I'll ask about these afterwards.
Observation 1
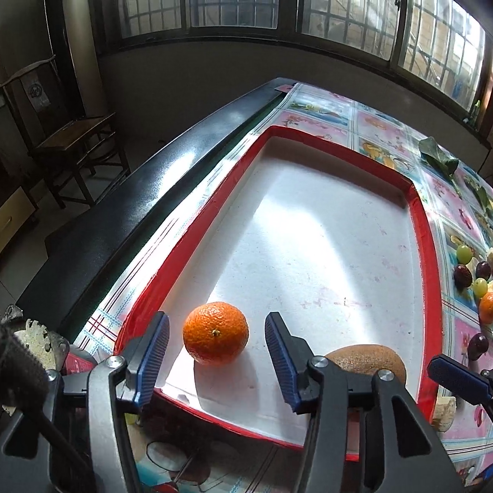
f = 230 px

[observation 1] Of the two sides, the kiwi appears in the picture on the right.
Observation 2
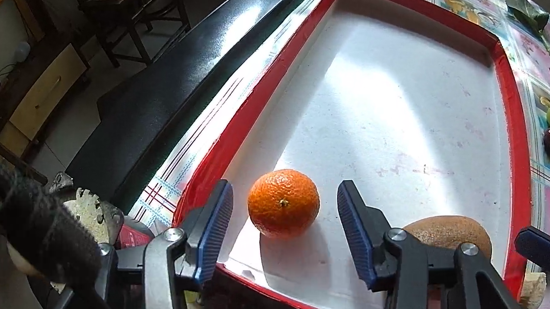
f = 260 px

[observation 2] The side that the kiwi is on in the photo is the right.
